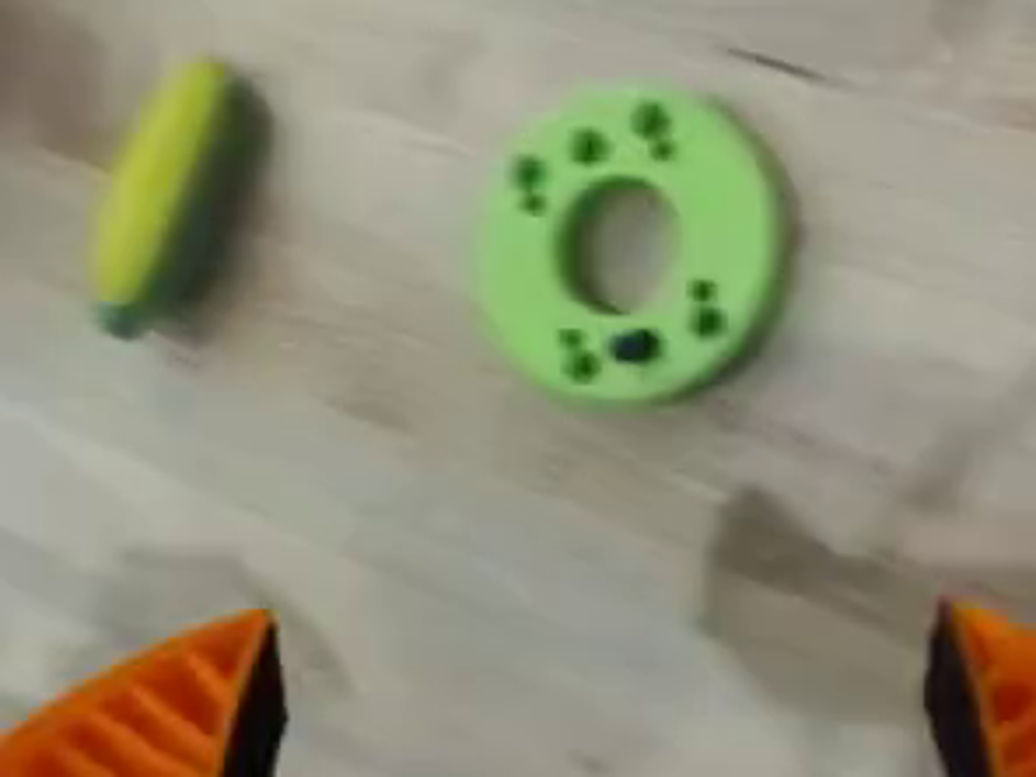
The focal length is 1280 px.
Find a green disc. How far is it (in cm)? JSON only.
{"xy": [656, 138], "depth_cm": 34.7}
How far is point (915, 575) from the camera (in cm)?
35.5
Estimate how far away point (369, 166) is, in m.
0.405
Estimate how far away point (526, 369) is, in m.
0.392
